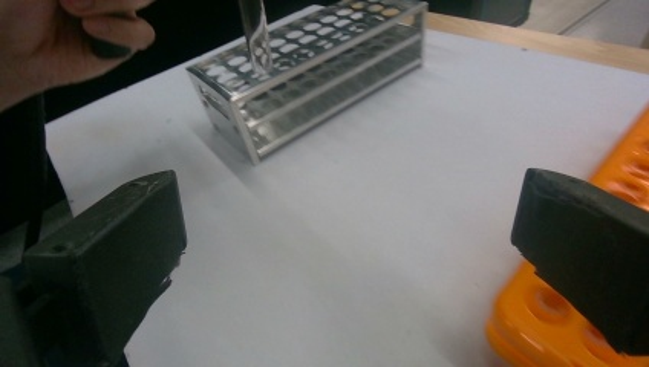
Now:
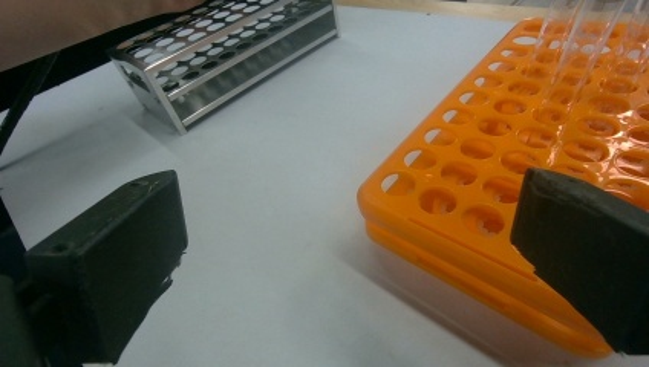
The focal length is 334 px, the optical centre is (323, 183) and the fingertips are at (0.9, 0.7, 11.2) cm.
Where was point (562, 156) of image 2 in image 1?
out of view
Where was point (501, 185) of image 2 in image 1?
out of view
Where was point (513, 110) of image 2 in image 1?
out of view
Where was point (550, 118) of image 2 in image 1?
out of view
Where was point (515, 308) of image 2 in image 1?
out of view
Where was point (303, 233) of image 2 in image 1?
[401, 315]
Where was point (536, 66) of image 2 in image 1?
out of view
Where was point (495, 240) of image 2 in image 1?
out of view
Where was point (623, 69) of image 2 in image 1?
out of view
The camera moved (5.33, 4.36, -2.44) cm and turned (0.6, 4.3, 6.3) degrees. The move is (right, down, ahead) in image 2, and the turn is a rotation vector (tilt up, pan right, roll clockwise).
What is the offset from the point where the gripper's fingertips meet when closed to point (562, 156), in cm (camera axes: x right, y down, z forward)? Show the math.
In image 1: out of view, so can't triangulate
Depth by eye ≈ 16.7 cm
Right of the camera ≈ 12.1 cm
Down from the camera ≈ -1.3 cm
Offset = (right, down, depth) - fingertips = (12.1, -1.3, 16.7) - (0.9, 0.7, 11.2) = (11.2, -2.0, 5.5) cm
Is that point where the fingertips would close? no
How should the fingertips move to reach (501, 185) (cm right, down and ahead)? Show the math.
In image 1: out of view, so can't triangulate
Depth by eye ≈ 16.3 cm
Right of the camera = (x - centre x) * depth / focal length = (501 - 323) * 16.3 / 334 = 8.7 cm
Down from the camera = (y - centre y) * depth / focal length = (185 - 183) * 16.3 / 334 = 0.1 cm
Offset = (right, down, depth) - fingertips = (8.7, 0.1, 16.3) - (0.9, 0.7, 11.2) = (7.8, -0.6, 5.1) cm
Is that point where the fingertips would close? no
